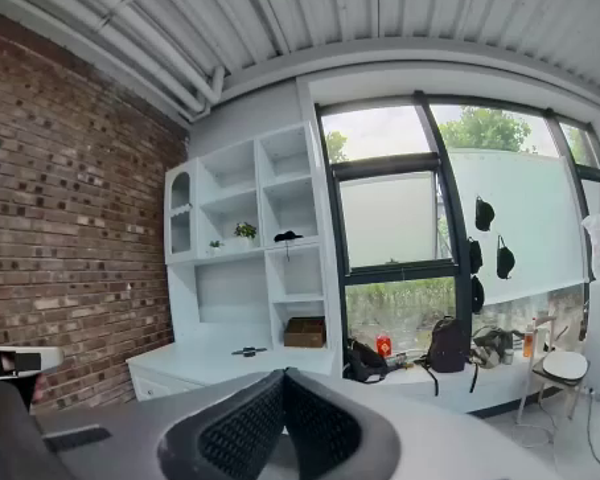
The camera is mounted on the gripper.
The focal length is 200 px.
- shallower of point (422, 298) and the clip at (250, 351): the clip at (250, 351)
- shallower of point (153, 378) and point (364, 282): point (153, 378)
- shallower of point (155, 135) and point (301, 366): point (301, 366)
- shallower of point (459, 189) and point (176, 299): point (176, 299)
